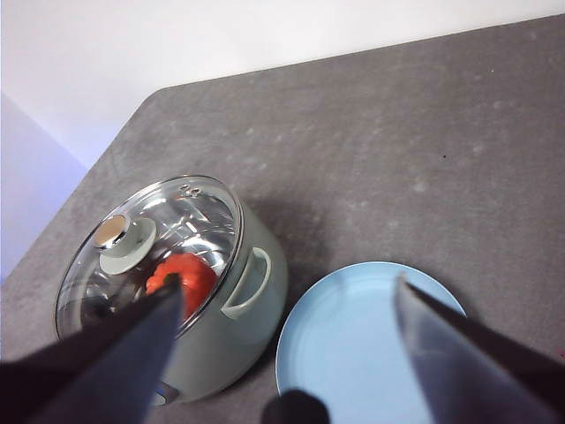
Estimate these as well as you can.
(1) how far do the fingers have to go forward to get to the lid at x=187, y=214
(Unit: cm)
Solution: About 36.9 centimeters.
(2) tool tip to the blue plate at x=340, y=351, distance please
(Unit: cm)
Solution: About 32.3 centimeters.
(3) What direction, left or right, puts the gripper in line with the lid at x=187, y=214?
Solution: Left.
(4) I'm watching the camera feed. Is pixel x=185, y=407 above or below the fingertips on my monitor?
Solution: Below.
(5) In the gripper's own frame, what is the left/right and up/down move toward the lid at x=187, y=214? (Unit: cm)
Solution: Left by 13.3 centimeters, then down by 12.1 centimeters.
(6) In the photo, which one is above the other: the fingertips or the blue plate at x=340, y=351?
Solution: The fingertips.
